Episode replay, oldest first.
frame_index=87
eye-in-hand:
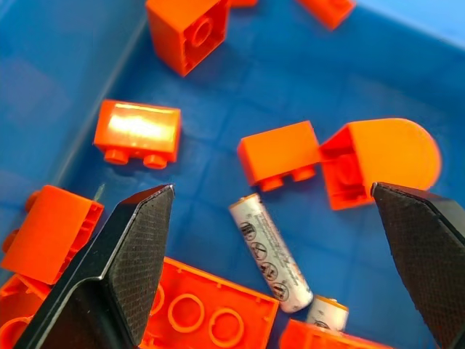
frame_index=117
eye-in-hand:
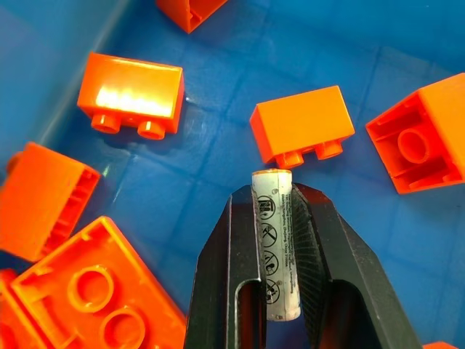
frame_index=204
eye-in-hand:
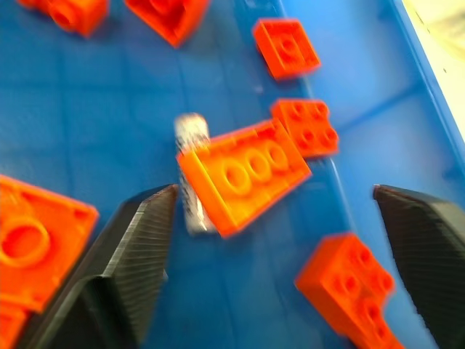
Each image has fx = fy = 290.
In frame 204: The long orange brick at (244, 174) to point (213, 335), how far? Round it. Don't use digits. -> six centimetres
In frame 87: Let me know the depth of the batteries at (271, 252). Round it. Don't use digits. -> twelve centimetres
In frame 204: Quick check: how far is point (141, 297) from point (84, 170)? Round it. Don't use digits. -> six centimetres
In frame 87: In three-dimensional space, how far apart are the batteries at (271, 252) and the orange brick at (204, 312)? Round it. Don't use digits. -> four centimetres
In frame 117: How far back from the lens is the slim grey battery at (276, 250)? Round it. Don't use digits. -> nine centimetres
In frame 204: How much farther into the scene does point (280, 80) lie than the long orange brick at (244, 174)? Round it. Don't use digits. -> six centimetres
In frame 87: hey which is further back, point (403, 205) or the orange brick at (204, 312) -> the orange brick at (204, 312)
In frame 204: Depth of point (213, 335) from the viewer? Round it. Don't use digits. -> eleven centimetres
